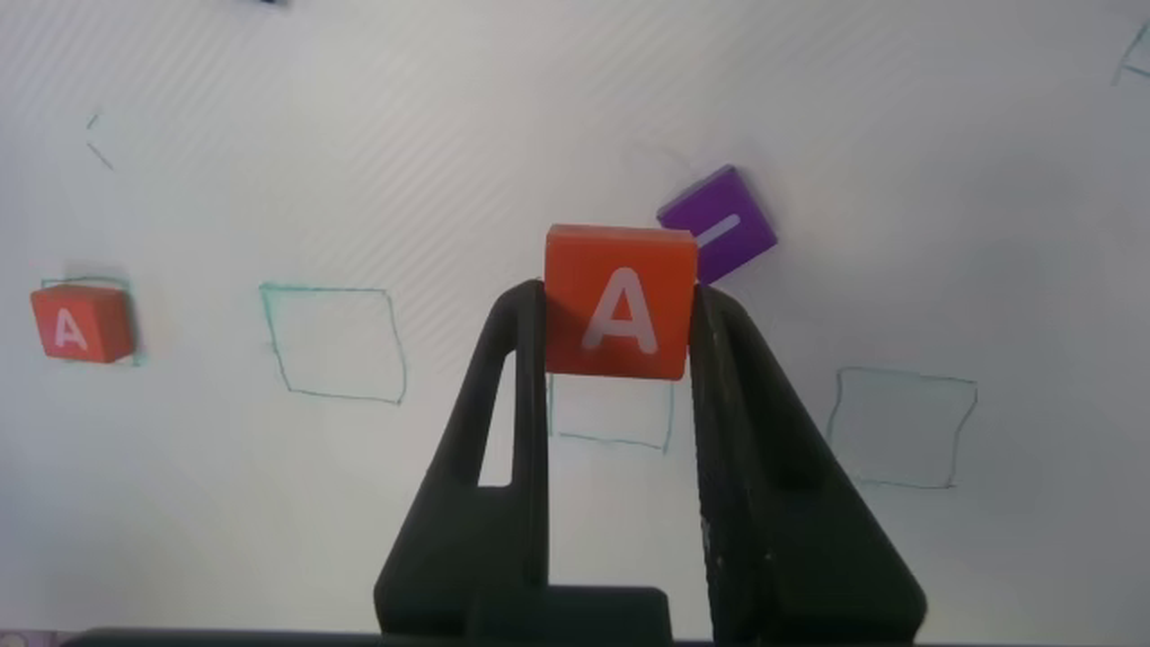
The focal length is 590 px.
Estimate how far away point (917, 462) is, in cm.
22.7
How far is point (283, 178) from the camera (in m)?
0.23
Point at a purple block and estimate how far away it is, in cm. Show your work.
Location: (716, 212)
Opposite edges: (693, 189), (743, 264)
Size in pixels = sqrt((743 - 693)**2 + (264 - 189)**2) = 90 px
Real size ~ 3.0 cm
Depth = focal length * real size / size in pixels = 590 * 3.0 / 90 = 19.7 cm
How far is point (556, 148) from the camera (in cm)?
20.7
